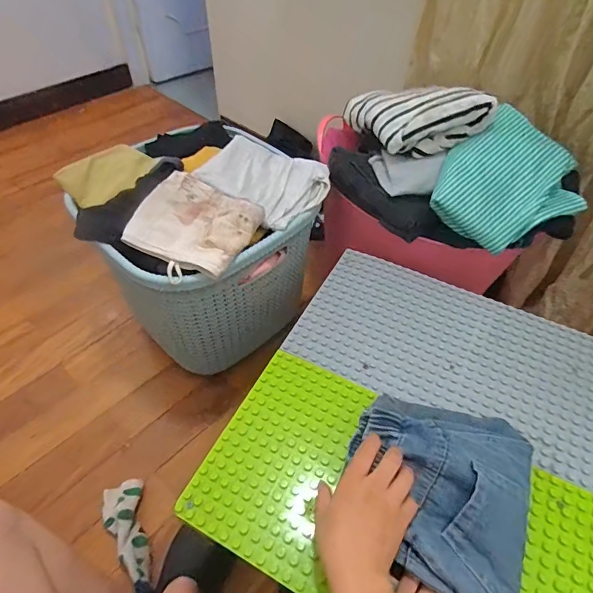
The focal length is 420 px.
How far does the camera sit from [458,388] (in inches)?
23.26

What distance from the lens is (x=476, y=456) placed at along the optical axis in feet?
1.553

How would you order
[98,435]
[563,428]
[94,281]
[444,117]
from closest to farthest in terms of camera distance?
1. [563,428]
2. [444,117]
3. [98,435]
4. [94,281]

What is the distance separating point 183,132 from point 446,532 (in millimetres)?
834

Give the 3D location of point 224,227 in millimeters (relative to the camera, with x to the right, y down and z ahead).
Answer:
(-116, -111, 674)

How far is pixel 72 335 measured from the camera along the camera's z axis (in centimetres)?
100.5

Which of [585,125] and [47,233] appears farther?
[47,233]

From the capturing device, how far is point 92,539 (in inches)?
29.41

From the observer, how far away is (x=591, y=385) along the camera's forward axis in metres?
0.593

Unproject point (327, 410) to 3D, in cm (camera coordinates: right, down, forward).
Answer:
(4.2, 15.4, 56.5)

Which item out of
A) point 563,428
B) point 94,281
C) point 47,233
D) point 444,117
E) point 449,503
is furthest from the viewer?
point 47,233

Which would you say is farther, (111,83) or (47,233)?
(111,83)

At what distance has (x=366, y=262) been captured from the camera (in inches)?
29.52

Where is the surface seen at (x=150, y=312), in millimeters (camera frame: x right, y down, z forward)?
(-350, 39, 1007)

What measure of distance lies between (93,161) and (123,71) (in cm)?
121.1

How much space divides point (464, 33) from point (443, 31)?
0.139 ft

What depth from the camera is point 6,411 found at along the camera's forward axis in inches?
34.16

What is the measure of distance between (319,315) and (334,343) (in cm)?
5.5

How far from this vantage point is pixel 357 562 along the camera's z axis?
381 millimetres

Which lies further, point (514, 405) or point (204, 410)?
point (204, 410)

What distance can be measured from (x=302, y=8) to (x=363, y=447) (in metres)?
1.172

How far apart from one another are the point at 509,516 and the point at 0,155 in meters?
1.722

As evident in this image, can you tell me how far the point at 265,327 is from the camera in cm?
89.6
